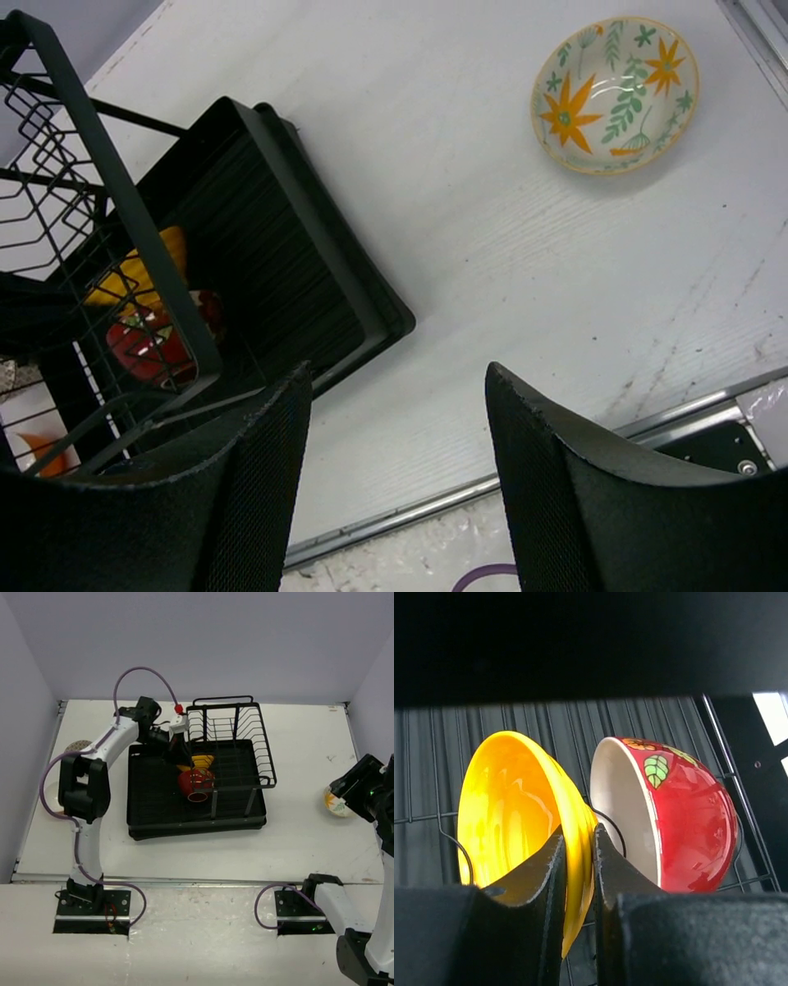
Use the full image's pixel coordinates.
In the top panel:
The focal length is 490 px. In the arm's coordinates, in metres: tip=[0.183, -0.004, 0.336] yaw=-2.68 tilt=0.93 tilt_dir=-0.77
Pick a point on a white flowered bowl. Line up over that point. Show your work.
White flowered bowl: at (615, 93)
Spot straight below the gripper: (547, 316)
Gap right in the image ~ 0.057 m
Gap up in the image ~ 0.193 m
Image right, in the arm's axes = (cos(yaw), sin(yaw)) = (cos(-2.68), sin(-2.68)) = (-0.895, -0.445)
Image up, in the arm's axes = (-sin(yaw), cos(yaw)) = (0.445, -0.895)
Move = gap right * image right + gap up * image up = 0.057 * (-0.895, -0.445) + 0.193 * (0.445, -0.895) = (0.035, -0.198) m
Target = tip + move = (0.183, -0.004) + (0.035, -0.198) = (0.218, -0.202) m
Length of the move = sqrt(0.035**2 + (-0.198)**2) = 0.201 m
Lined up to begin with (within 0.02 m)? 0.201 >= 0.02, so no
